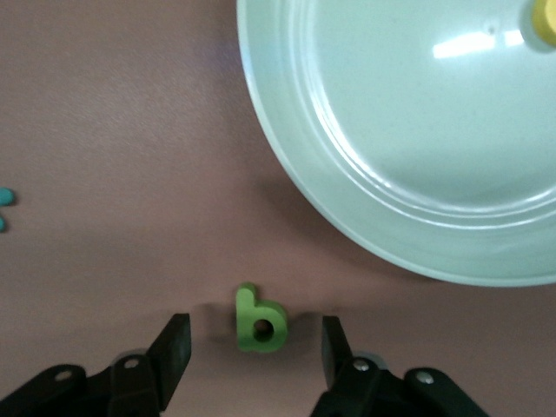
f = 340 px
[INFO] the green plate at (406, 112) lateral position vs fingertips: right 6.3cm
